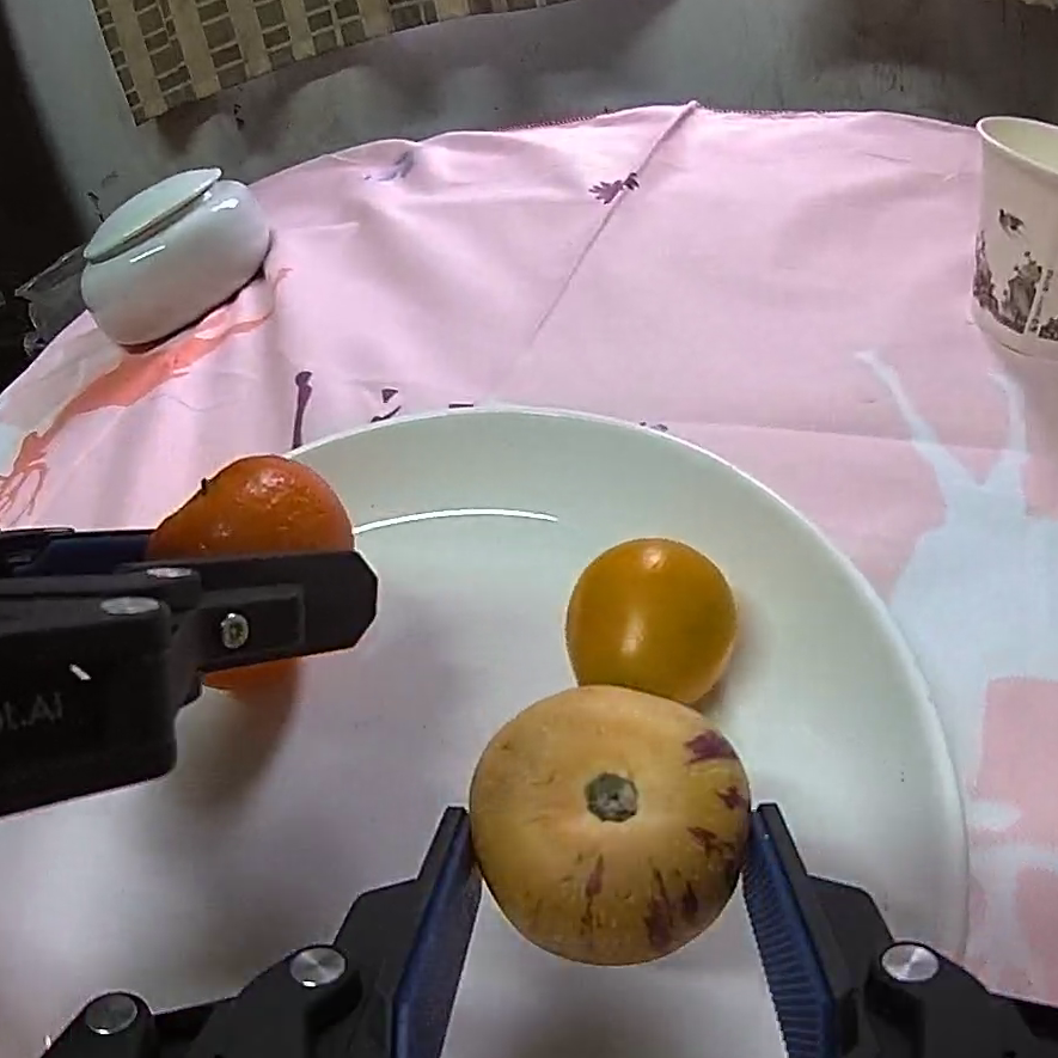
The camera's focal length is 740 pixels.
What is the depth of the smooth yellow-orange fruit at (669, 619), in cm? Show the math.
True span ≈ 3.8 cm
Edges: (567, 601), (738, 632)
Span in the image = √((738 − 567)² + (632 − 601)²) = 174 px
Distance from the camera = focal length × true span / span in the image = 740 × 3.8 / 174 = 16.2 cm
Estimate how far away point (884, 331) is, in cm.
25.9
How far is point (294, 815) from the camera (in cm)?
17.5
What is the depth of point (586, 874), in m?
0.102
